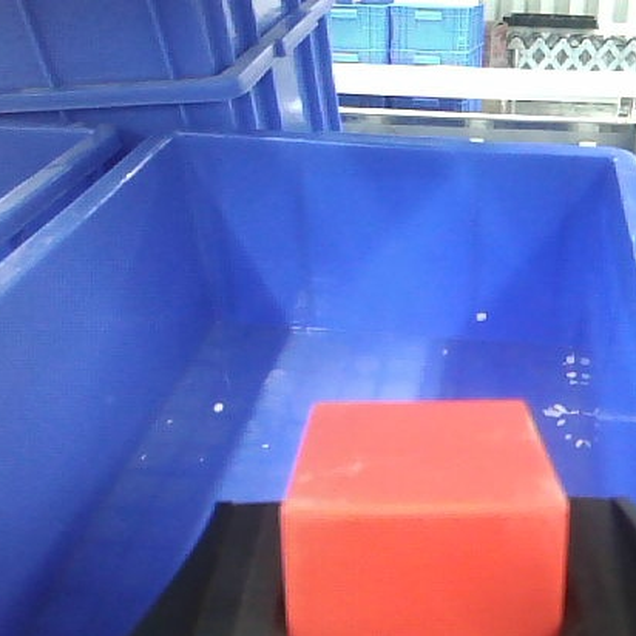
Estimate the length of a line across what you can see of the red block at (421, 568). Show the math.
Real size ~ 3.5 cm
Edge pixels: (283, 568), (567, 568)
Apparent size = 567 - 283 = 284 px
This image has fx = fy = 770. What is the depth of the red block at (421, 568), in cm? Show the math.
Depth = focal length * real size / apparent size = 770 * 3.5 / 284 = 9.5 cm
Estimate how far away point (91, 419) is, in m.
0.472
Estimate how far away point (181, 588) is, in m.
0.094
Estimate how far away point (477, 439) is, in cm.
10.7
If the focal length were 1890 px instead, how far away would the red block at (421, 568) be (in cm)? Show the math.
Depth = focal length * real size / apparent size = 1890 * 3.5 / 284 = 23.3 cm
